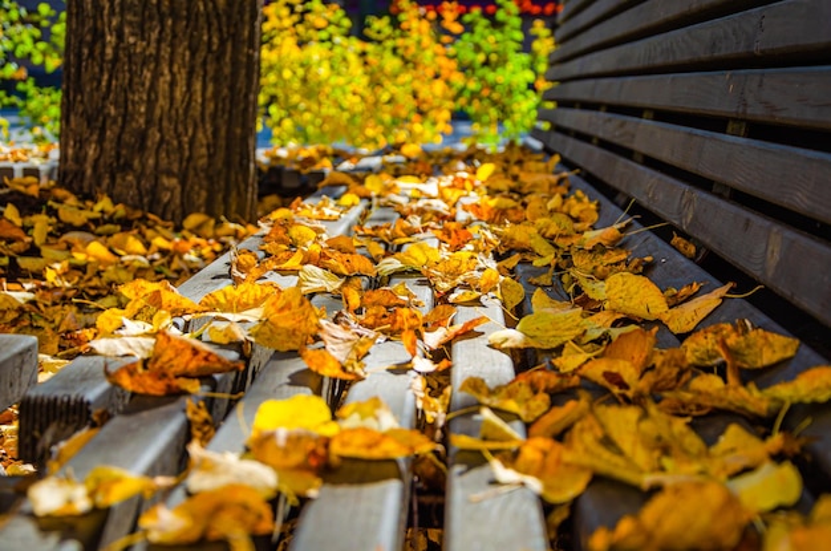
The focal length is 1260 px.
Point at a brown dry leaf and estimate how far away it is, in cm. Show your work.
Position in the image: (738, 347)
Opposite edges: (681, 345), (798, 347)
Span in the image = √((798 − 681)² + (347 − 345)²) = 117 px
Real span ≈ 7.2 cm
Depth = focal length × real span ÷ span in the image = 1260 × 7.2 ÷ 117 = 77.5 cm
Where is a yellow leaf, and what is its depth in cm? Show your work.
Position in the image: (543, 470)
Opposite edges: (491, 461), (587, 483)
Span in the image = √((587 − 491)² + (483 − 461)²) = 98 px
Real span ≈ 5.2 cm
Depth = focal length × real span ÷ span in the image = 1260 × 5.2 ÷ 98 = 66.9 cm
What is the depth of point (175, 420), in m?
0.71
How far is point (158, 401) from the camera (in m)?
0.73
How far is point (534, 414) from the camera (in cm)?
73.5
